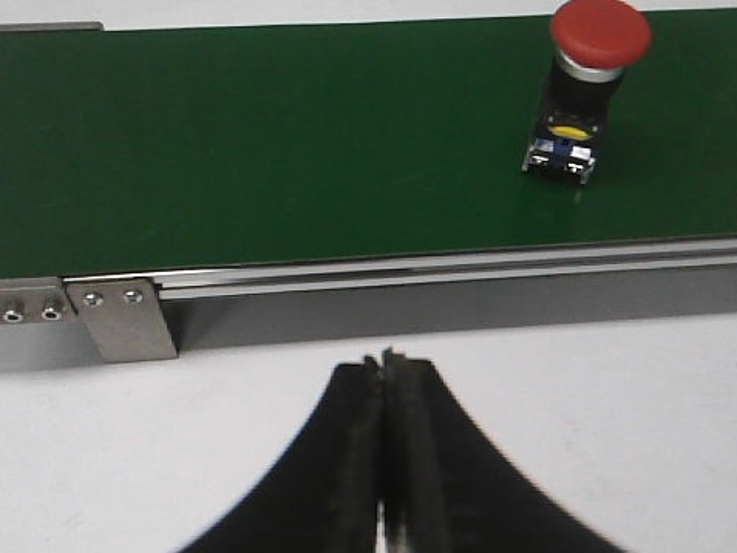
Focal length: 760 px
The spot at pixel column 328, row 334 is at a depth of 0.376 m.
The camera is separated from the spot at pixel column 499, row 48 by 0.388 m.
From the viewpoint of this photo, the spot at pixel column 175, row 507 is 0.329 m away.
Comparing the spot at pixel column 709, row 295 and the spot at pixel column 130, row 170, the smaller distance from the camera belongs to the spot at pixel column 130, row 170.
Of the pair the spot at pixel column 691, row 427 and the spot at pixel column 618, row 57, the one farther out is the spot at pixel column 691, row 427.
